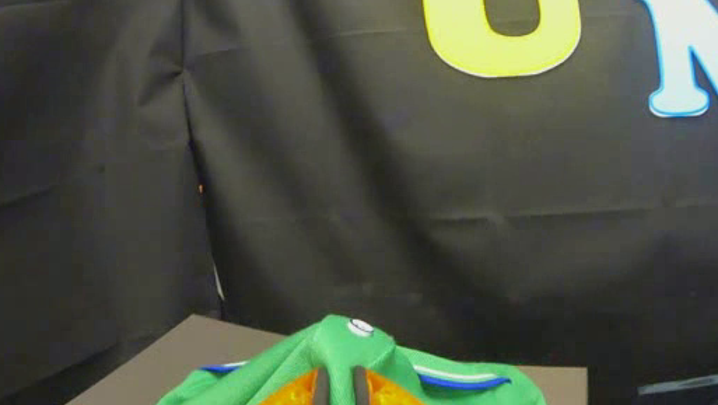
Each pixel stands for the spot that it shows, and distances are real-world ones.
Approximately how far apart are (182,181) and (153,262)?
188 millimetres

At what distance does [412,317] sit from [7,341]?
77.7 centimetres

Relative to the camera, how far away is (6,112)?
524mm

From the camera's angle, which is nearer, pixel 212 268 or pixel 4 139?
pixel 4 139

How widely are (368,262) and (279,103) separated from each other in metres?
0.405

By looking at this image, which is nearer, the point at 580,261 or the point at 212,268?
the point at 580,261

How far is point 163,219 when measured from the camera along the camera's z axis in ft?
2.644

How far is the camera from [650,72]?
669 mm

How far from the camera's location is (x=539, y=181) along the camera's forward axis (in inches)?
30.98

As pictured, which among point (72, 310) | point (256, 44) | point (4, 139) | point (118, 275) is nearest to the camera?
point (4, 139)

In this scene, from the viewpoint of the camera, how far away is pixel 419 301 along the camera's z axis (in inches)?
36.48

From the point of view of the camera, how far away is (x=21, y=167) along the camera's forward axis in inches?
21.95

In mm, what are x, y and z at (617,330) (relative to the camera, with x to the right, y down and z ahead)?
(523, 297, 789)

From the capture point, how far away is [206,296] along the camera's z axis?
0.913m

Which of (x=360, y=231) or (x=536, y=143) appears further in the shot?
(x=360, y=231)

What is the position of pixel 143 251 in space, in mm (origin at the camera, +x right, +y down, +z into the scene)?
(-394, 105, 772)

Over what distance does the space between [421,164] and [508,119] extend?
187 mm

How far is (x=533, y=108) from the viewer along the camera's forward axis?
2.502 ft

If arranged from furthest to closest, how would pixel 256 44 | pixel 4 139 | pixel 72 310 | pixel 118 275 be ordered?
pixel 256 44, pixel 118 275, pixel 72 310, pixel 4 139

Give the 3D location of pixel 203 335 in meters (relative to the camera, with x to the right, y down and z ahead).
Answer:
(-0.151, 0.149, 0.412)

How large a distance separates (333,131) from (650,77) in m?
0.607

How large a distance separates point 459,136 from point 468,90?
0.098 meters

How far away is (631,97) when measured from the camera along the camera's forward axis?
69.4cm
